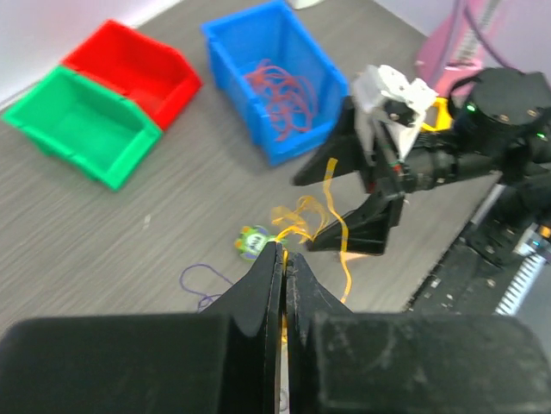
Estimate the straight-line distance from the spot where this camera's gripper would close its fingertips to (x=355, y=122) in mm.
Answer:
260

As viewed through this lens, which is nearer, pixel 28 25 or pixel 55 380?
pixel 55 380

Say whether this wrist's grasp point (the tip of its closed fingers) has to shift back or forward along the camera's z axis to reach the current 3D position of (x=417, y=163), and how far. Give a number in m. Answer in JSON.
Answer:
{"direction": "forward", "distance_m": 0.198}

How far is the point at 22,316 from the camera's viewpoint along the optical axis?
0.519 m

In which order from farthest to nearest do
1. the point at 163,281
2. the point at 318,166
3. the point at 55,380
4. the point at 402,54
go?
the point at 402,54 → the point at 163,281 → the point at 318,166 → the point at 55,380

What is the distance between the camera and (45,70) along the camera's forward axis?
681mm

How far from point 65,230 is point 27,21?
343 mm

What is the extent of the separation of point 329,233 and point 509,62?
66.6 centimetres

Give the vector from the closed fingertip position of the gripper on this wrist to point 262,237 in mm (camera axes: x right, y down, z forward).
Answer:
(-23, 27, 415)

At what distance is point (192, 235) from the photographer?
578mm

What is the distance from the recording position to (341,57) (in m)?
0.738

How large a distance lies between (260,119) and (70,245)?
33.7cm

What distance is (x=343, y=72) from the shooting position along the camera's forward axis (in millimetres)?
724

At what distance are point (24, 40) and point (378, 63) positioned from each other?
2.063 ft

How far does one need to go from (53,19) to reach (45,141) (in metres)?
0.245

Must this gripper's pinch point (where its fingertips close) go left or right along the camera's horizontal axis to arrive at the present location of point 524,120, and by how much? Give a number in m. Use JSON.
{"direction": "right", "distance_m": 0.191}

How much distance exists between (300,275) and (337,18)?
2.632ft

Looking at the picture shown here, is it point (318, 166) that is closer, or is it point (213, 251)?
point (318, 166)

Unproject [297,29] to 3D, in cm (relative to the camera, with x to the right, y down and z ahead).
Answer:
(3.7, -29.2, 61.1)

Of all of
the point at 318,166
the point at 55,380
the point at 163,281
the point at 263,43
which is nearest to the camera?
the point at 55,380

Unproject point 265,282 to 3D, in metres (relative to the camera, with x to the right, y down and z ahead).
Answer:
(-0.003, 0.020, 0.100)

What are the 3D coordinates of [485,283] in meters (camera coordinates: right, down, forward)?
(0.333, 0.121, 0.571)

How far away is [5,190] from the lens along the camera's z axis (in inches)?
23.13

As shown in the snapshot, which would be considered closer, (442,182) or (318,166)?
(442,182)

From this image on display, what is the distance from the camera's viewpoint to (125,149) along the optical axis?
62.5cm

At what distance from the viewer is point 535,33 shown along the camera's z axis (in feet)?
2.222

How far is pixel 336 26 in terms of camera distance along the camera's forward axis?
0.771 metres
